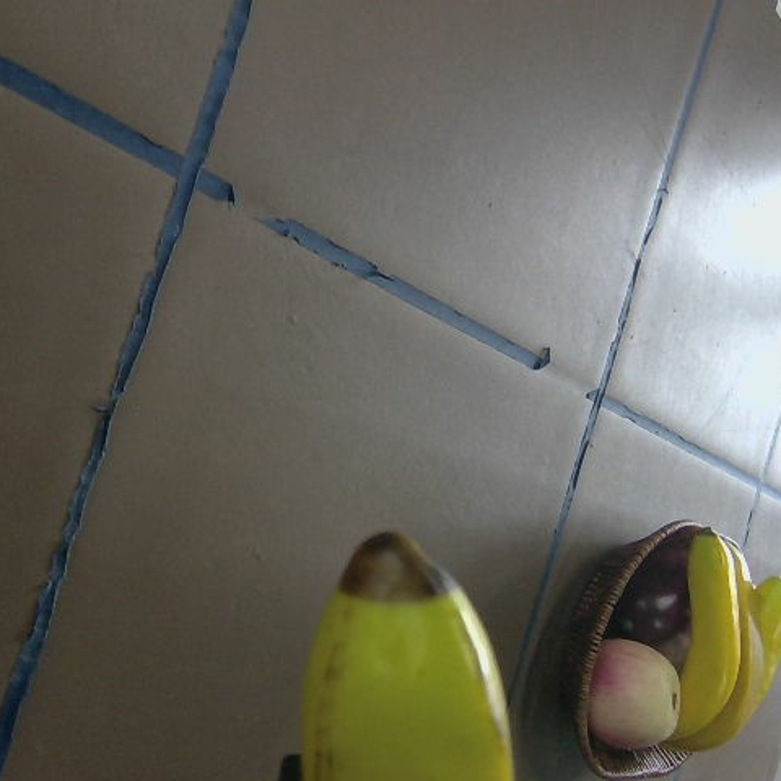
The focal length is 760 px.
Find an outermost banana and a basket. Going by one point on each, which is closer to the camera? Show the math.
Outermost banana: at (405, 695), depth ≈ 12.6 cm
Basket: at (622, 565), depth ≈ 60.9 cm
Comparison: 12.6 < 60.9
Answer: outermost banana
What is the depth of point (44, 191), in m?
0.300
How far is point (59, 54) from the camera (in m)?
0.294
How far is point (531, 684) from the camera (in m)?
0.608
